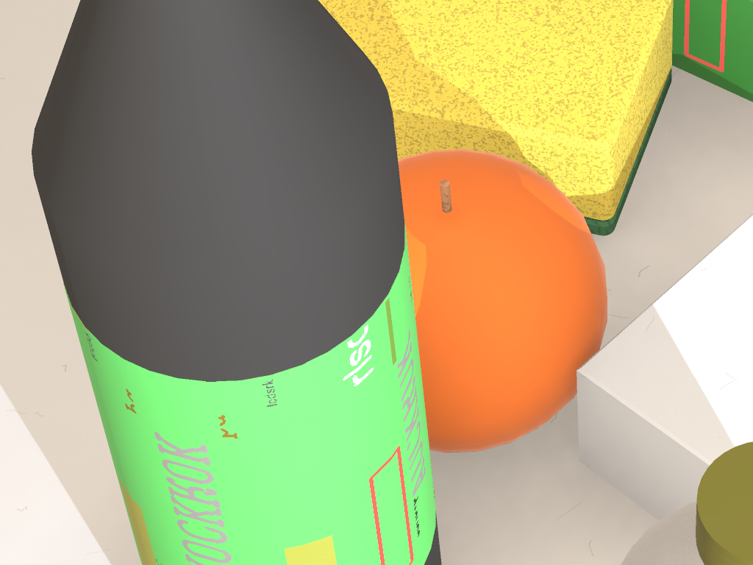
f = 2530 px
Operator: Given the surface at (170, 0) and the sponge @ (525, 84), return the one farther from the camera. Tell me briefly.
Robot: The sponge @ (525, 84) is further.
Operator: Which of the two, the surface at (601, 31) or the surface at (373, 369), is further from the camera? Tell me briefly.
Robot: The surface at (601, 31) is further.
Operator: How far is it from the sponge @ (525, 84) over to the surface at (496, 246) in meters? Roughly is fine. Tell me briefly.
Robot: My estimate is 0.10 m.
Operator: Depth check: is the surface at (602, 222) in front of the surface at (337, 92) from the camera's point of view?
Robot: No
